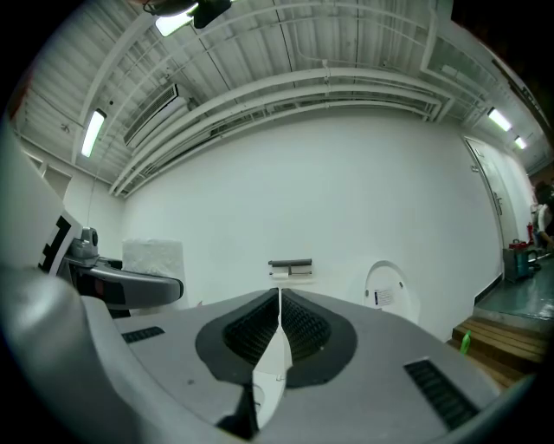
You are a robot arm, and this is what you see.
Input: Is point (235,229) less than 2000 mm out from the lens? Reply YES or NO.
Output: YES
Input: Is point (376,123) less than 500 mm out from the lens? Reply YES or NO.
Output: NO
Input: Is point (245,138) less than 780 mm out from the lens? Reply YES or NO.
Output: NO
Input: Is point (248,166) less than 1000 mm out from the lens? Reply YES or NO.
Output: NO
Input: Is point (319,166) less than 2000 mm out from the lens? Reply YES or NO.
Output: YES
Input: Is point (188,205) less than 1100 mm out from the lens? Reply YES or NO.
Output: NO
